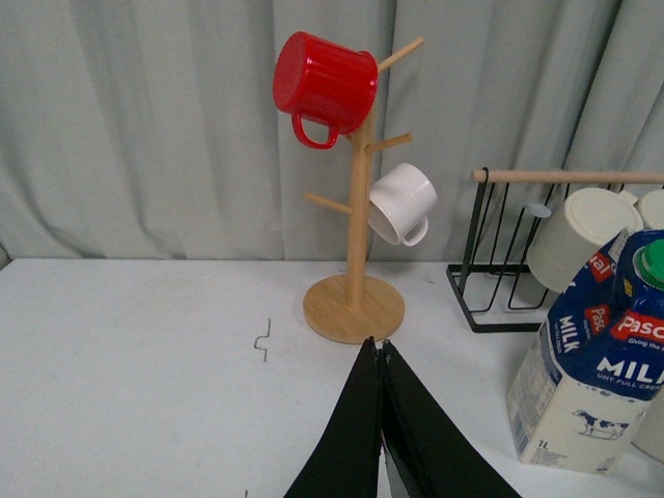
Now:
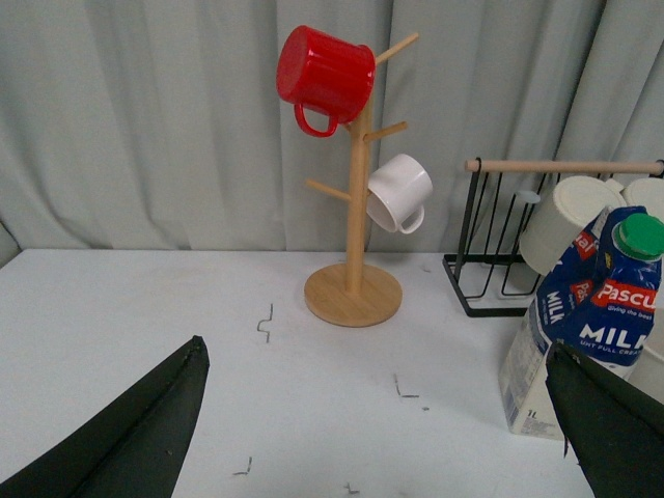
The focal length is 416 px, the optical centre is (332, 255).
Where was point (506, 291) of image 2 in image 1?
[513, 304]
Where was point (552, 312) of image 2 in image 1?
[566, 339]
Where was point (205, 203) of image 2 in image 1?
[201, 213]
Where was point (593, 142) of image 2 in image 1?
[605, 150]
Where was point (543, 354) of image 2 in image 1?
[556, 384]
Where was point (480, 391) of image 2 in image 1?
[487, 415]
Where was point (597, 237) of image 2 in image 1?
[614, 260]
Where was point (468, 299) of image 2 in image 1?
[473, 313]
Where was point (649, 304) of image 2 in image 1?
out of view
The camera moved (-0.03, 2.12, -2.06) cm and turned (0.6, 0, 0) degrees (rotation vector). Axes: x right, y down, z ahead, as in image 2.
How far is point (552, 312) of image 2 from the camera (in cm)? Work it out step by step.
Same point in image 1: (566, 339)
Lens distortion: small
With the camera's turn undone = (566, 339) rotated by (-0.6, 0, 0) degrees = (567, 344)
Parallax in y = 344 - 312 = 32 px
Pixels from centre = 344 - 255 = 89 px
Depth = (focal length * move down - pixels from centre * move ahead) / parallax = (416 * 2.12 - 89 * (-2.06)) / 32 = (881.92 - (-183.34)) / 32 = 1065.26 / 32 = 33.3 cm
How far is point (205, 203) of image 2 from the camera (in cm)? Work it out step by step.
Same point in image 1: (201, 213)
Lens distortion: small
With the camera's turn undone = (201, 213) rotated by (-0.6, 0, 0) degrees = (201, 217)
Parallax in y = 217 - 203 = 14 px
Pixels from centre = 217 - 255 = -38 px
Depth = (focal length * move down - pixels from centre * move ahead) / parallax = (416 * 2.12 - (-38) * (-2.06)) / 14 = (881.92 - 78.28) / 14 = 803.64 / 14 = 57.4 cm
